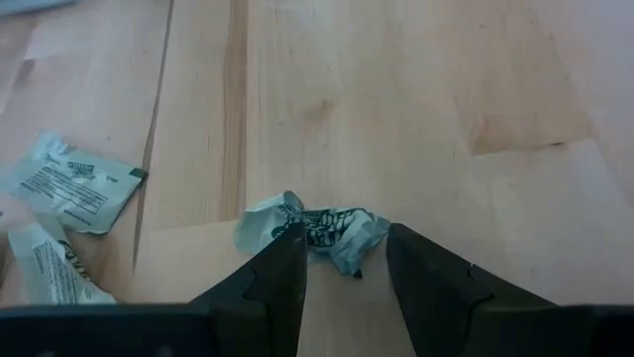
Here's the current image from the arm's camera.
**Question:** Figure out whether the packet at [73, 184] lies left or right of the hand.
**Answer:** Left, I think.

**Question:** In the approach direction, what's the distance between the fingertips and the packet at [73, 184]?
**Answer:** About 2.8 centimeters.

